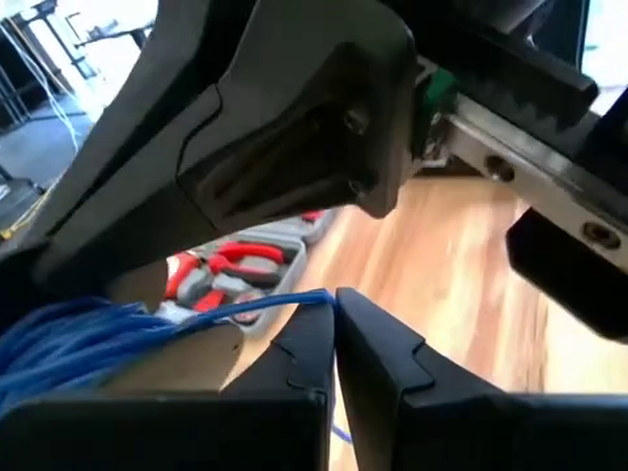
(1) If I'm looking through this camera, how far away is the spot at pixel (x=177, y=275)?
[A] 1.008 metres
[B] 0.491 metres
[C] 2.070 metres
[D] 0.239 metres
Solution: [B]
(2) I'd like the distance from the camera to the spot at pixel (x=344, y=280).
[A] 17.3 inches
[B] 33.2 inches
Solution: [A]
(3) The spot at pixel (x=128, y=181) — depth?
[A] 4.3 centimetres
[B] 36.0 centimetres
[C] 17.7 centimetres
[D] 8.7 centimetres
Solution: [D]
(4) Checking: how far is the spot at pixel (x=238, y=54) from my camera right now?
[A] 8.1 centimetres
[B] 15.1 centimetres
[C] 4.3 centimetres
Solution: [A]
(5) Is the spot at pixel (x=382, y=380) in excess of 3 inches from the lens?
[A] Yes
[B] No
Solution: [B]
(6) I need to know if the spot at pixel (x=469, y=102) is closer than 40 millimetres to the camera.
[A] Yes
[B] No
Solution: [B]
